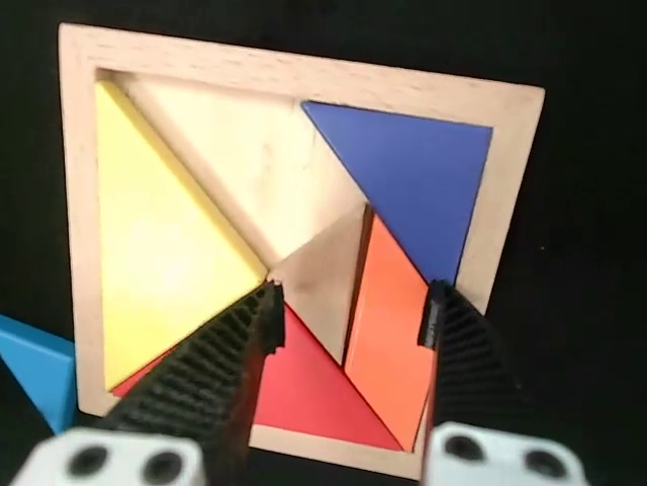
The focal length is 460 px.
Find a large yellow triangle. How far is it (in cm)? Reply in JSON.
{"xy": [162, 254], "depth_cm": 13.5}
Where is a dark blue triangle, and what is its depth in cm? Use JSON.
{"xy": [416, 172], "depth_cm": 11.7}
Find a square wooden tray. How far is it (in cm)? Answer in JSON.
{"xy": [304, 72], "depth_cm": 11.7}
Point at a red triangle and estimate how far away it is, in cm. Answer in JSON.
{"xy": [304, 390], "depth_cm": 14.0}
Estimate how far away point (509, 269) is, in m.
0.127
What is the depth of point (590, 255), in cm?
12.2
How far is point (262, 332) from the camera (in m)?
0.111
